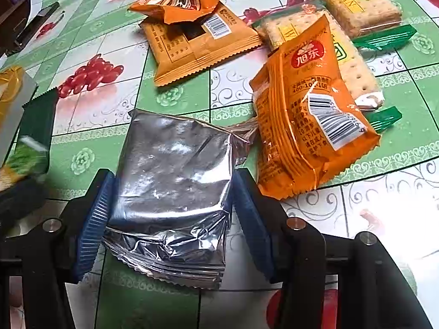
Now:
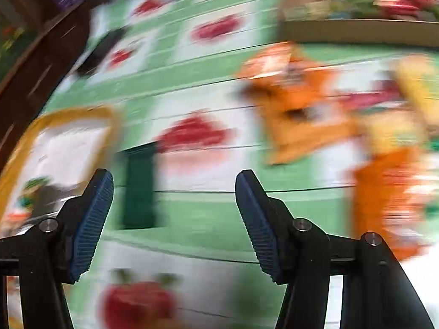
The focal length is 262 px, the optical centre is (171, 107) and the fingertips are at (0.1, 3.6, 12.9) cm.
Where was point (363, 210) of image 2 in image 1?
[261, 124]
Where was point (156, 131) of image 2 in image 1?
[58, 82]
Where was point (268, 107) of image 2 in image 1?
[159, 35]
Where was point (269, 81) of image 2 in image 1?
[154, 7]
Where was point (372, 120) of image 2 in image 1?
[272, 25]
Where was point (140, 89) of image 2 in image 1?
[55, 50]
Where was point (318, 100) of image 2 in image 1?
[206, 14]
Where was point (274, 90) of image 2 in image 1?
[162, 16]
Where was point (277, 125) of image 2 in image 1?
[159, 46]
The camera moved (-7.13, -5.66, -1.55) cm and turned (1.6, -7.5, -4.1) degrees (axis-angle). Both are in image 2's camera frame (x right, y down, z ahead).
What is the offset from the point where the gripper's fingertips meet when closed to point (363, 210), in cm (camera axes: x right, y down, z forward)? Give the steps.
Match in image 1: (261, 124)
Lens distortion: too large to triangulate
Depth ≈ 13.4 cm
Right of the camera ≈ 13.3 cm
Down from the camera ≈ 7.2 cm
Offset = (right, down, depth) − fingertips = (13.3, 7.2, 13.4) − (0.1, 3.6, 12.9) = (13.2, 3.6, 0.5) cm
Between the fingers? no
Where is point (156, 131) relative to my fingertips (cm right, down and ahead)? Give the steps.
Match in image 1: (58, 82)
Lens distortion: too large to triangulate
Depth ≈ 30.7 cm
Right of the camera = (x − centre x) × depth ÷ focal length = (156 − 171) × 30.7 ÷ 262 = -1.8 cm
Down from the camera = (y − centre y) × depth ÷ focal length = (131 − 107) × 30.7 ÷ 262 = 2.8 cm
Offset = (right, down, depth) − fingertips = (-1.8, 2.8, 30.7) − (0.1, 3.6, 12.9) = (-1.9, -0.8, 17.8) cm
Between the fingers? no
